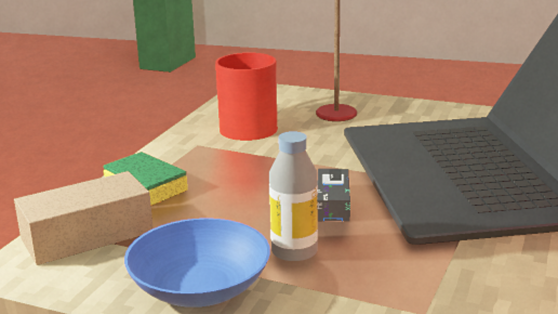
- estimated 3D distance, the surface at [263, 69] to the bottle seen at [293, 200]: 0.364 m
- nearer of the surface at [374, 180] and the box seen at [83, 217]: the box seen at [83, 217]
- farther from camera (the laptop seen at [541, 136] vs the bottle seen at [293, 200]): the laptop
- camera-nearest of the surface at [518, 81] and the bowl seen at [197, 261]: the bowl seen at [197, 261]
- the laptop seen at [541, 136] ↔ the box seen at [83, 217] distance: 0.621 m
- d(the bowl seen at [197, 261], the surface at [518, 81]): 0.604 m
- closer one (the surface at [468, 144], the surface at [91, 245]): the surface at [91, 245]
